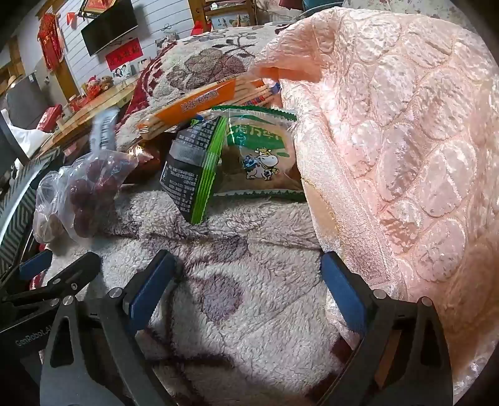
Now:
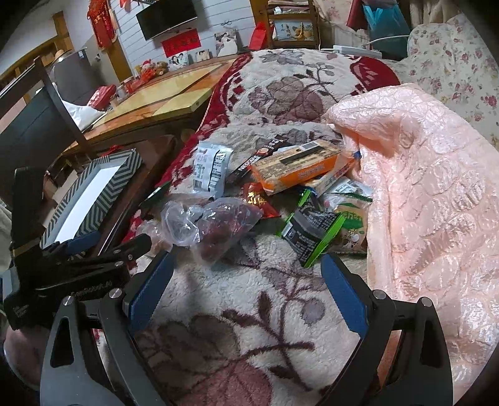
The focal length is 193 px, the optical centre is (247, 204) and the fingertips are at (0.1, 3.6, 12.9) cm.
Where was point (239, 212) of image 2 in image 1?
[106, 164]
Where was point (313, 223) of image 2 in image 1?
[184, 143]
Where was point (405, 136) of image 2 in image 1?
[323, 36]
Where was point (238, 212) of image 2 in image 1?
[105, 164]
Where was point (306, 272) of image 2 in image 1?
[198, 232]
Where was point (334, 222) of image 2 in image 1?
[215, 133]
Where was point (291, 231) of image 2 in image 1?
[165, 171]
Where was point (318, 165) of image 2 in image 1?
[209, 91]
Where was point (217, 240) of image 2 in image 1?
[85, 205]
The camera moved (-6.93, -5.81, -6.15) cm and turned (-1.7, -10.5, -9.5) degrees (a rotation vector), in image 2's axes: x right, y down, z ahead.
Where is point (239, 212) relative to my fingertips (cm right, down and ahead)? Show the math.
Same point in image 1: (106, 164)
Lens distortion: too large to triangulate
Estimated depth ≈ 19.3 cm
Right of the camera = (x - centre x) * depth / focal length = (239 - 247) * 19.3 / 193 = -0.8 cm
Down from the camera = (y - centre y) * depth / focal length = (212 - 204) * 19.3 / 193 = 0.8 cm
From the fingertips = (right, down, depth) - fingertips = (-0.8, 0.8, 19.3) - (0.1, 3.6, 12.9) = (-0.9, -2.8, 6.4) cm
Between the fingers? no
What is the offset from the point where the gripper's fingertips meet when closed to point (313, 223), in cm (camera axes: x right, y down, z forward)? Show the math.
Same point in image 1: (184, 143)
Lens distortion: small
Corrected for the turn = (184, 143) rotated by (1.7, 10.5, 9.5) degrees = (232, 133)
Disparity in y = 133 - 223 = -90 px
Pixels from centre = 133 - 204 = -71 px
Depth = (focal length * move down - pixels from centre * move ahead) / disparity = (193 * (-5.81) - (-71) * (-6.15)) / (-90) = (-1121.33 - 436.65) / (-90) = -1557.98 / (-90) = 17.3 cm
Right of the camera ≈ 6.2 cm
Down from the camera ≈ 1.8 cm
From the fingertips = (right, down, depth) - fingertips = (6.2, 1.8, 17.3) - (0.1, 3.6, 12.9) = (6.1, -1.8, 4.4) cm
Between the fingers? no
